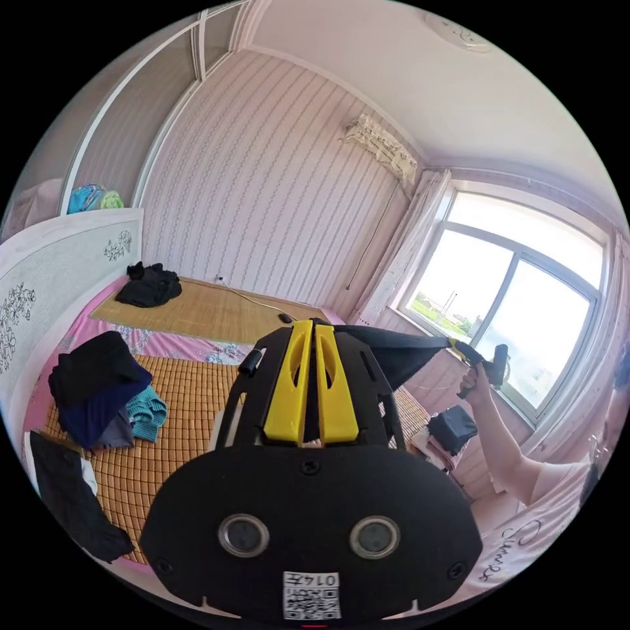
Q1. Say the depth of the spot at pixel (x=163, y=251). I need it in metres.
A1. Approximately 1.380 m

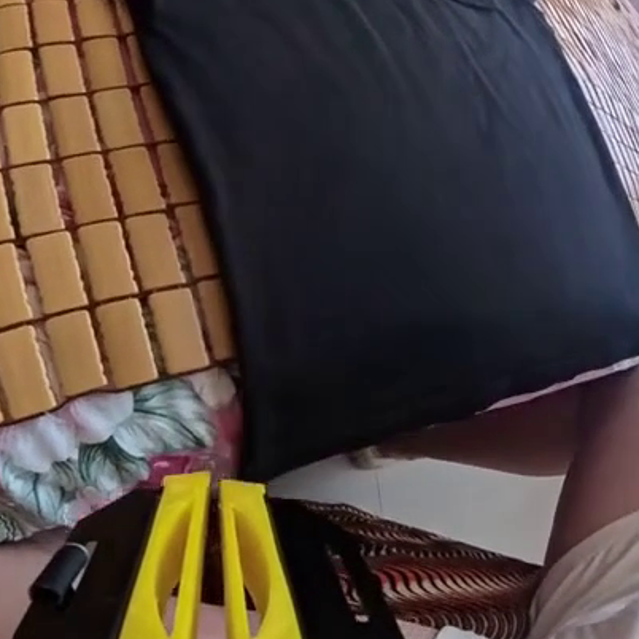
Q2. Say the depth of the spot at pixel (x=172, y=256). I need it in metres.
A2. Approximately 0.195 m

